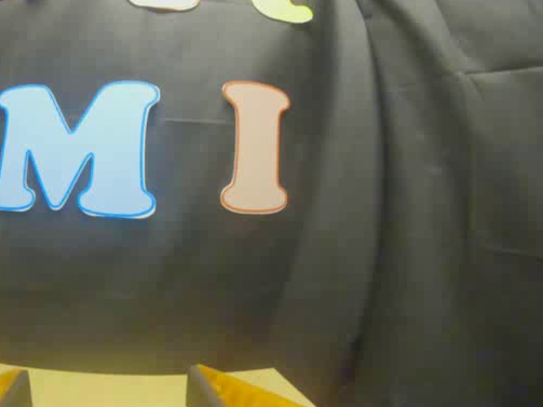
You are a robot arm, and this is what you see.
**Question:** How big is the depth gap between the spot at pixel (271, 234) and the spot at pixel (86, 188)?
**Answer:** That's about 145 millimetres.

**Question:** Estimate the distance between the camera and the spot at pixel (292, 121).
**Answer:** It's about 787 millimetres away.

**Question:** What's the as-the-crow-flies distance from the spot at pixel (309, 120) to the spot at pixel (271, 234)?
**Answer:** About 316 millimetres apart.

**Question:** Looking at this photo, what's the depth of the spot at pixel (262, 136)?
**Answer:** Estimated at 726 millimetres.

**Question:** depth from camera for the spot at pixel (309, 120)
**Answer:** 810 millimetres.

